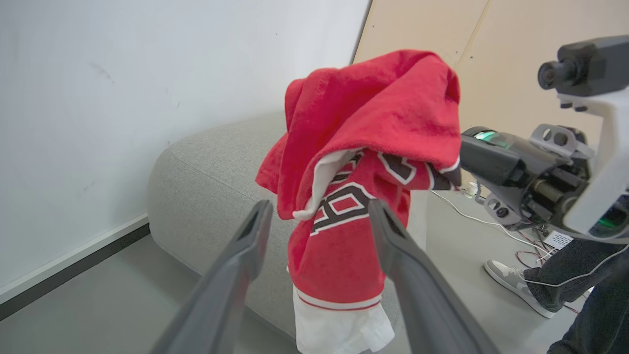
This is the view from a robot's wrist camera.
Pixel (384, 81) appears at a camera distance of 153 mm.
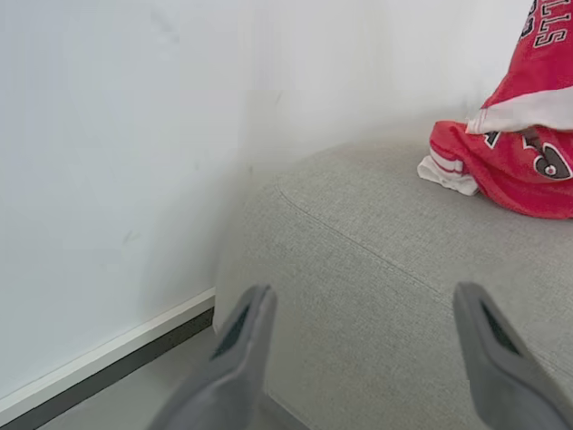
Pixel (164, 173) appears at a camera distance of 525 mm.
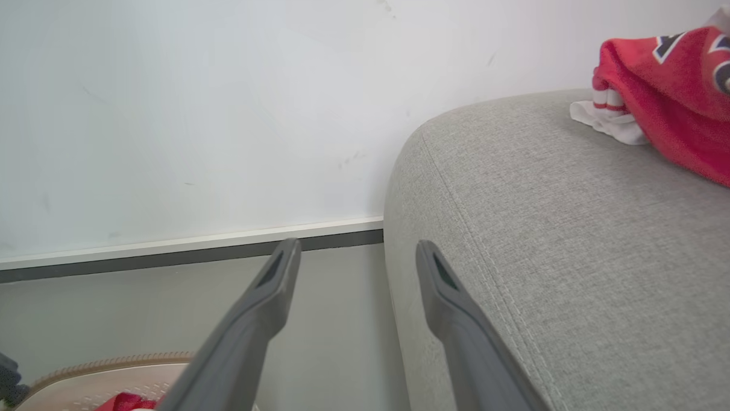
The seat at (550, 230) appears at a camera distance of 170 mm.
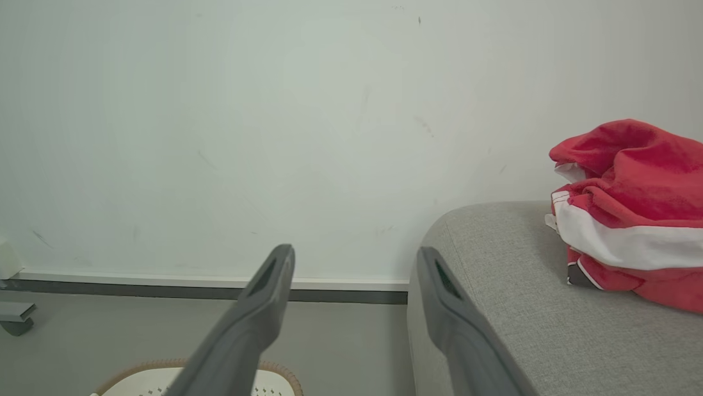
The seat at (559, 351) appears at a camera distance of 230 mm.
